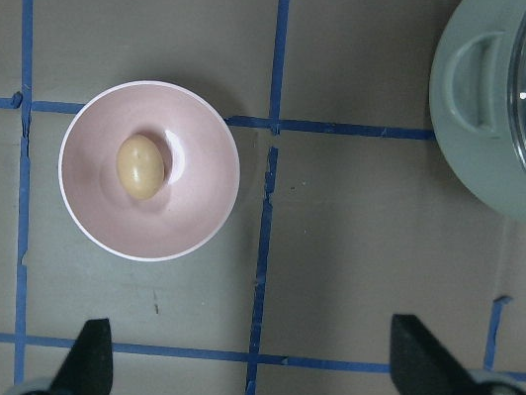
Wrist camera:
Looking at this shot, are the fingertips on the left side of the egg?
No
As seen in the frame, on which horizontal side of the pink bowl located at (164, 227) are the fingertips?
right
Going by the picture alone, is the egg up or down from the pink bowl located at (164, 227)? One word.
up
